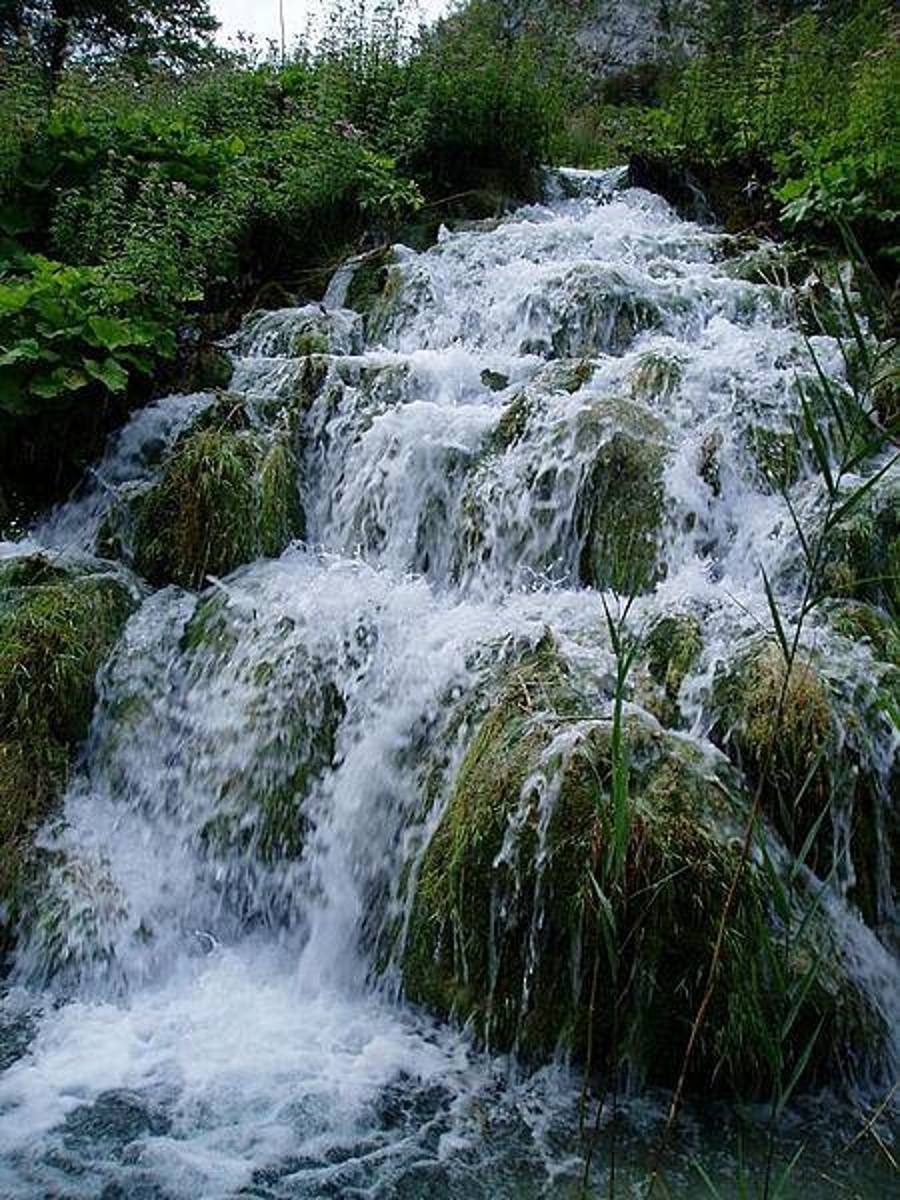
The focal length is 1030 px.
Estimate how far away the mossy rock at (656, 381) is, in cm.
603.5
